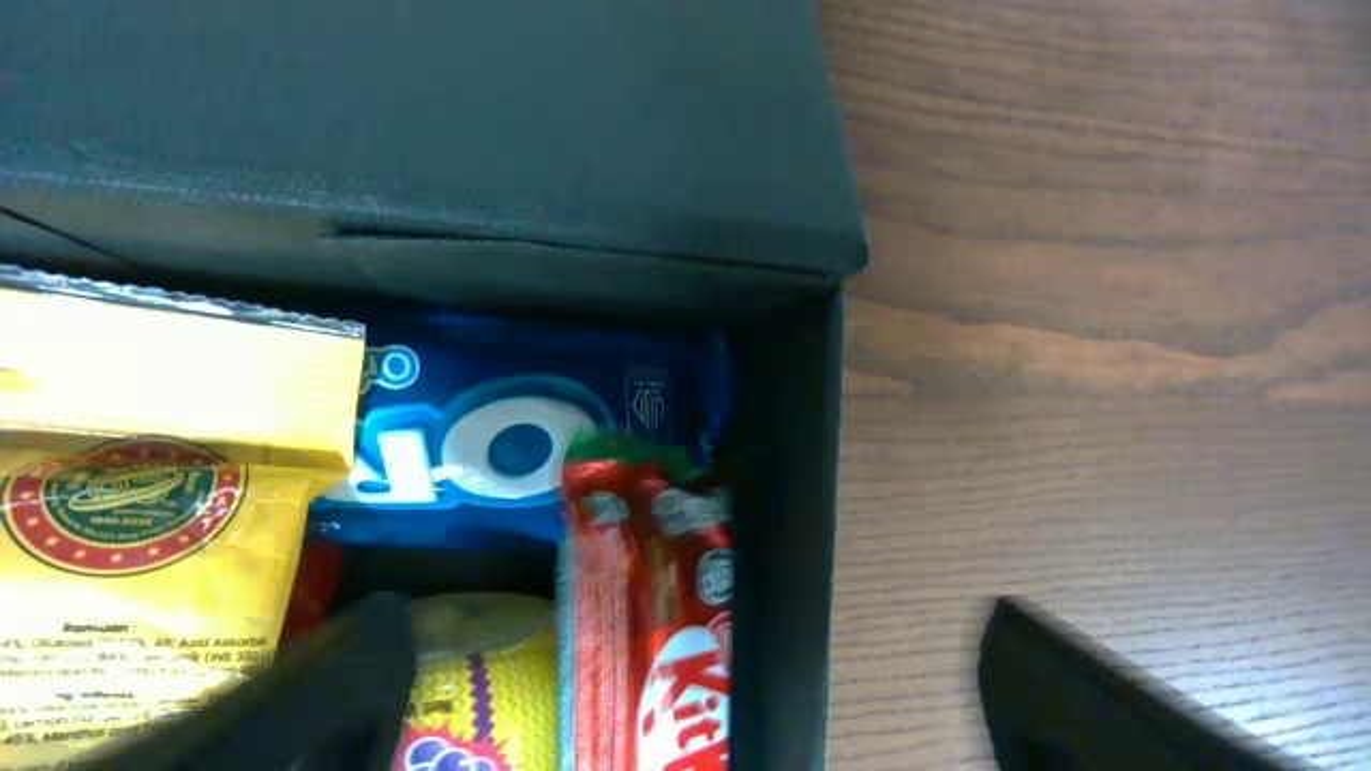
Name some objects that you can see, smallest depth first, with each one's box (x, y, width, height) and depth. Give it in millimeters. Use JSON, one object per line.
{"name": "black box", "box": [0, 0, 865, 771], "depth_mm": 106}
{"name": "yellow snack packet", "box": [0, 266, 364, 503], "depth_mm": 114}
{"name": "red candy wrapper", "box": [561, 435, 172, 336], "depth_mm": 126}
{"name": "blue snack packet", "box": [311, 313, 422, 235], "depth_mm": 132}

